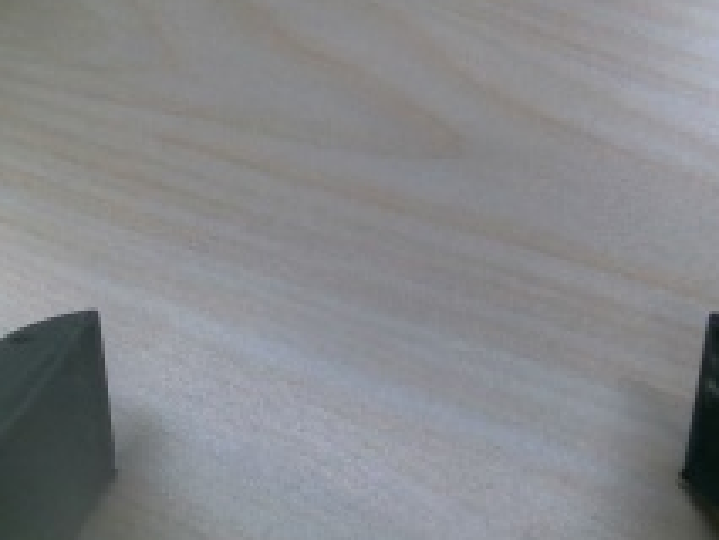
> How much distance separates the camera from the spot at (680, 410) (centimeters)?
Around 12.4 centimeters
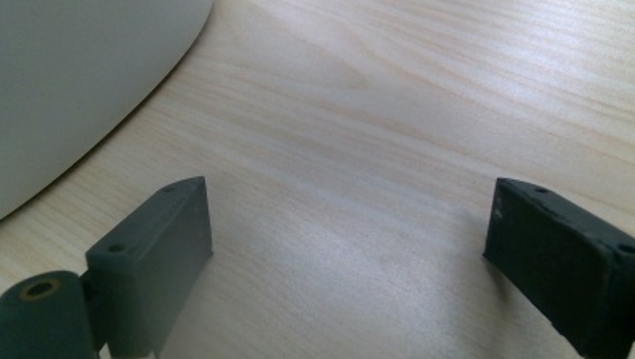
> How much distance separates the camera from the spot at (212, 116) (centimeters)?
Around 14.9 centimeters
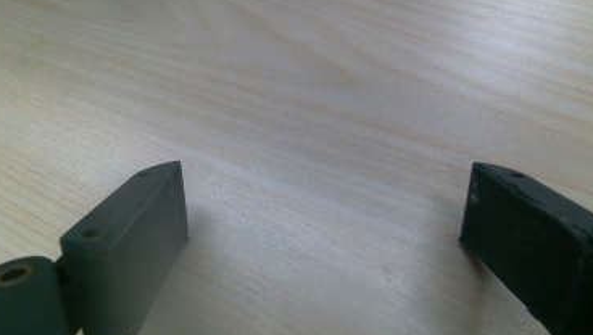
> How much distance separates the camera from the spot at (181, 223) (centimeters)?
Around 10.0 centimeters
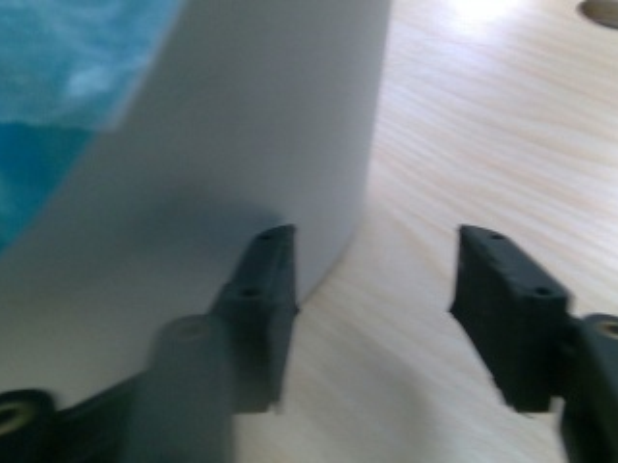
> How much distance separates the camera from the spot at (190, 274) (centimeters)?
Around 9.2 centimeters
